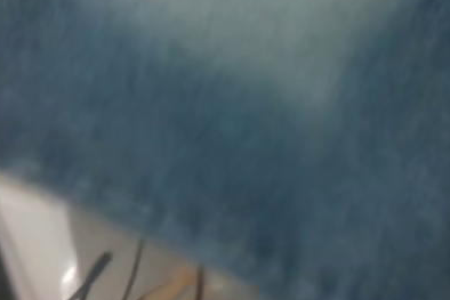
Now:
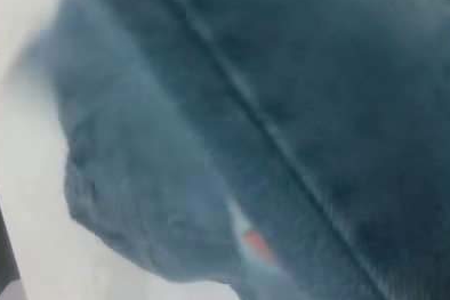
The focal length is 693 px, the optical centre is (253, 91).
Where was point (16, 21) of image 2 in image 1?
out of view
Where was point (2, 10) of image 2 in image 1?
out of view
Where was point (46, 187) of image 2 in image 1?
out of view
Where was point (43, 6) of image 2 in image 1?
out of view
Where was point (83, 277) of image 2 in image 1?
out of view
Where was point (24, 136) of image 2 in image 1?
out of view
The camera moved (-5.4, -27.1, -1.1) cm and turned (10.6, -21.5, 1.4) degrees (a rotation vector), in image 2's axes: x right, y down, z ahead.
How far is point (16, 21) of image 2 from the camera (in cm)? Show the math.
Same point in image 1: out of view, so can't triangulate
Depth by eye ≈ 66.4 cm
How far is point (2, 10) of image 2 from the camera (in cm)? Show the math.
Same point in image 1: out of view, so can't triangulate
Depth by eye ≈ 68.5 cm
